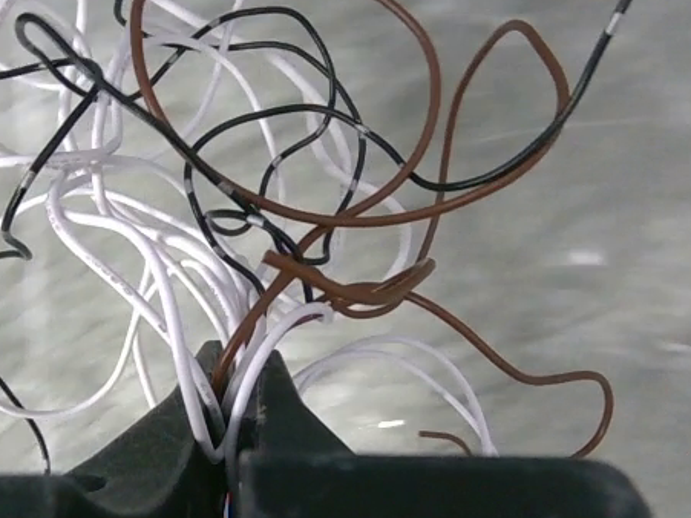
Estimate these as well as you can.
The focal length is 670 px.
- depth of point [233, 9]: 200 millimetres
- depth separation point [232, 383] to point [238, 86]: 90 millimetres
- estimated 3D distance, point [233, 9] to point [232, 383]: 130 millimetres
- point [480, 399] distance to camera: 211 millimetres
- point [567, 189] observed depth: 194 millimetres
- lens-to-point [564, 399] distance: 207 millimetres
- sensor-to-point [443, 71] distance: 194 millimetres
